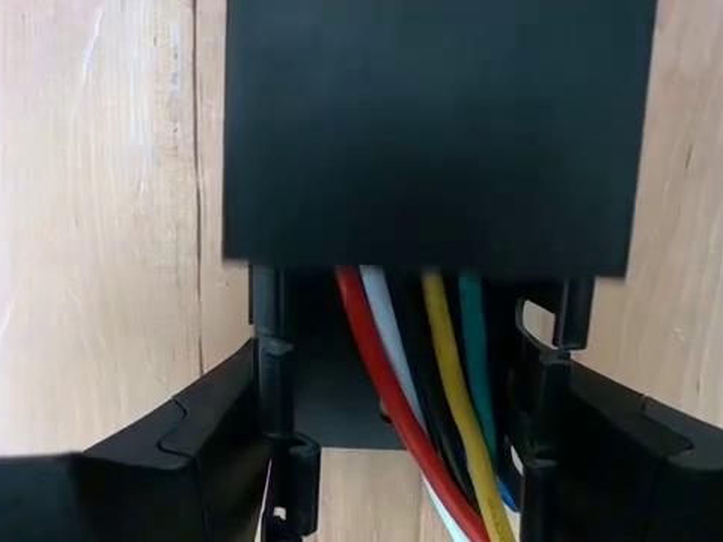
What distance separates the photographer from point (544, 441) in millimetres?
83

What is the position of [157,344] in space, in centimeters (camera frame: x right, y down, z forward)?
(-4.5, 1.6, 10.5)

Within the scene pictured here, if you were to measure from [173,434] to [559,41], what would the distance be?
0.068 metres

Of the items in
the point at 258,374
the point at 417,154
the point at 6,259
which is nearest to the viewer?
the point at 417,154

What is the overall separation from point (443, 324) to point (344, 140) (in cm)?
4.1

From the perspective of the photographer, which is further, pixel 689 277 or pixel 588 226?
pixel 689 277

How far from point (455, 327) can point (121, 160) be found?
0.247 feet

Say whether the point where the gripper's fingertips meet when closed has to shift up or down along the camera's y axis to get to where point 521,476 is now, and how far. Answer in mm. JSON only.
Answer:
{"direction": "down", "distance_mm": 18}

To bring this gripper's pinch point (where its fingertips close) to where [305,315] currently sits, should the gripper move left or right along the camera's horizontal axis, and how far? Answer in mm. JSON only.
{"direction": "left", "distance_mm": 19}

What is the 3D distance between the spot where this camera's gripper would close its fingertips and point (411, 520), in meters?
0.039

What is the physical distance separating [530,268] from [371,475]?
70mm

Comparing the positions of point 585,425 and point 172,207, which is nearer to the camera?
point 585,425

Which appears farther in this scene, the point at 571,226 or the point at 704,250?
the point at 704,250

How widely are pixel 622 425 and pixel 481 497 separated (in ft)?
0.107

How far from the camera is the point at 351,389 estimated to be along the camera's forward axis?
3.95 inches

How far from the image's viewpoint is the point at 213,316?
105 mm

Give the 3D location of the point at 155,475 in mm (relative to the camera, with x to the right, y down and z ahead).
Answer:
(-21, 20, 48)

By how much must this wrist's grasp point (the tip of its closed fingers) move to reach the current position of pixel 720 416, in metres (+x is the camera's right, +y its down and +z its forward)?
(0.076, 0.014, 0.004)

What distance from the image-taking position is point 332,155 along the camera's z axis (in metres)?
0.061

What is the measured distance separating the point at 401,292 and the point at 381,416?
0.097 feet

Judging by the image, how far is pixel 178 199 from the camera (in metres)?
0.101

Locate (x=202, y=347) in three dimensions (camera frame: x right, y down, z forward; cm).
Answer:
(-3.5, 1.7, 10.6)

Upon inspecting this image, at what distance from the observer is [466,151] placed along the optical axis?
0.061 meters

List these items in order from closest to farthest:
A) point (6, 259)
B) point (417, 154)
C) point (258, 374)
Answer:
point (417, 154) → point (258, 374) → point (6, 259)

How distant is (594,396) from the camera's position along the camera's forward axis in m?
0.075

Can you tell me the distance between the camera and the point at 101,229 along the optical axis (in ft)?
0.333

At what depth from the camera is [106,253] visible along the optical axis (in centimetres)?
10.2
